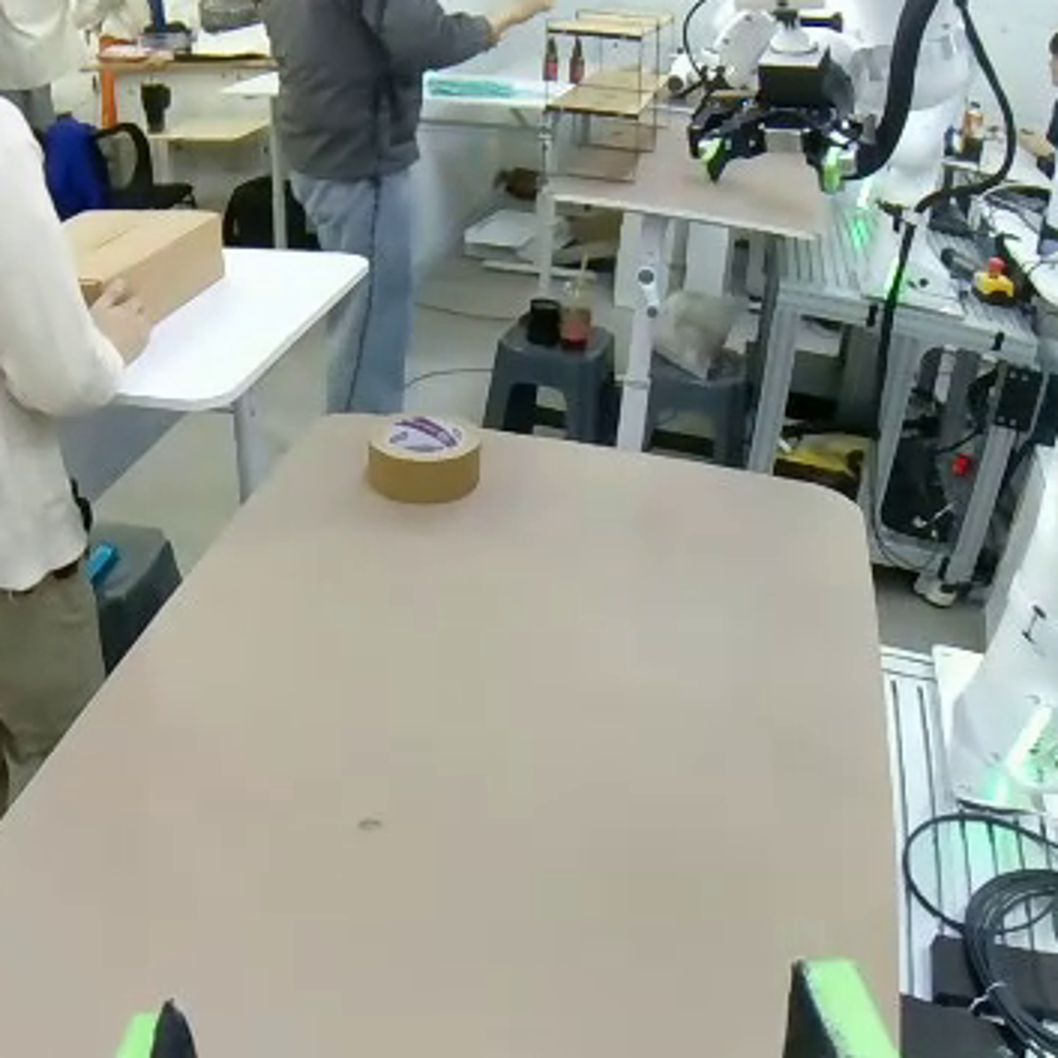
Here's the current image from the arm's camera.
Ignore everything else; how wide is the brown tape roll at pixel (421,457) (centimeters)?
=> Approximately 10.6 centimeters.
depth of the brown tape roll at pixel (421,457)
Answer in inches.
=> The brown tape roll at pixel (421,457) sits about 39.5 inches away.
